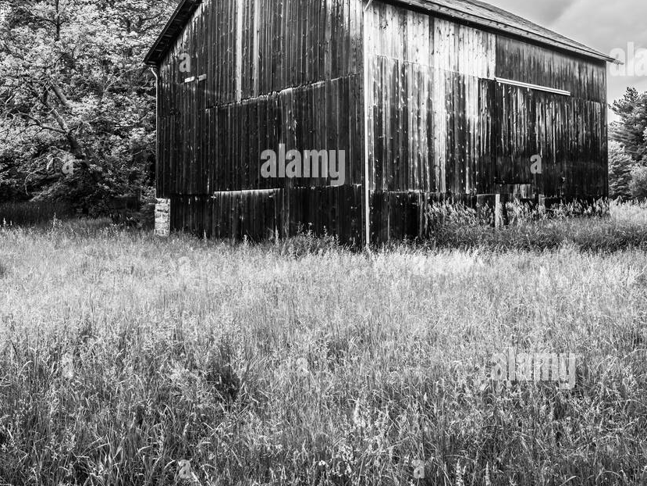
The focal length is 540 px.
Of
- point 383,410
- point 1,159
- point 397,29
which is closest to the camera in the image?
point 383,410

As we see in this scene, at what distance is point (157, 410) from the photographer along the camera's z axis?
3291 mm

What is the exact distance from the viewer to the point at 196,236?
1604 cm

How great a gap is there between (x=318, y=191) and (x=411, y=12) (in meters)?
4.90

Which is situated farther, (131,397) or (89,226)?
(89,226)

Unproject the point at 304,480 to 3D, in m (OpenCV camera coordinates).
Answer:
(-0.09, 1.09, 2.57)

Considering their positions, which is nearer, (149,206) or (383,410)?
(383,410)

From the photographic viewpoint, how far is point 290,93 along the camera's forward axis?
13375 mm

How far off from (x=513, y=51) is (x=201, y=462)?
1545 cm

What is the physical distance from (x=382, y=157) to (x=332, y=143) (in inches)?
49.1

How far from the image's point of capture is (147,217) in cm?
1979

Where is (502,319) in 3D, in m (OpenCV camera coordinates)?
(1.68, 0.71, 5.19)

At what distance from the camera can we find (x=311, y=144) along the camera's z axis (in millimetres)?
13028

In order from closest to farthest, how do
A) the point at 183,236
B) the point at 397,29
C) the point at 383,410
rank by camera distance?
the point at 383,410 → the point at 397,29 → the point at 183,236

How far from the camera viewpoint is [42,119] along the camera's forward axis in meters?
18.8

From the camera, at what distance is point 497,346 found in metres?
4.24

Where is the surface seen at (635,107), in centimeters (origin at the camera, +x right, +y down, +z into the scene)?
(2862, -1250, 4961)

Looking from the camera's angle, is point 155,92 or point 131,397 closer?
point 131,397

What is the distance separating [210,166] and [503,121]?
8.51 metres

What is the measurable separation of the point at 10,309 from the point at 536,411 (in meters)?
5.13

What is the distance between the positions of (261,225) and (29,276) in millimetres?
6756

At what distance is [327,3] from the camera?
12.5 metres

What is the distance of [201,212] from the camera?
16.1 meters
